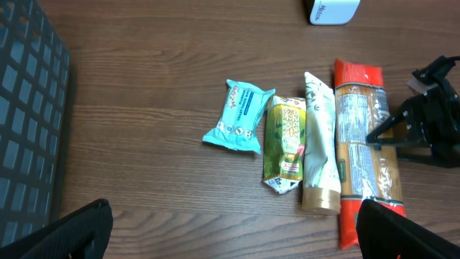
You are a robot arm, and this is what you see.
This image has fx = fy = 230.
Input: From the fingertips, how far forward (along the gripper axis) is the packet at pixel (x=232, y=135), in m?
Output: 0.234 m
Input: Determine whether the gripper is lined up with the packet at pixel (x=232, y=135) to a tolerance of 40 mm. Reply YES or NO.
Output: NO
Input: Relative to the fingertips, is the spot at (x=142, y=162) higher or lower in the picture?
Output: higher
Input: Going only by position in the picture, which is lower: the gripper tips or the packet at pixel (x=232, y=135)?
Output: the gripper tips
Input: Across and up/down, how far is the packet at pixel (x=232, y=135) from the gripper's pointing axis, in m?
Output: right: 0.002 m / down: 0.086 m
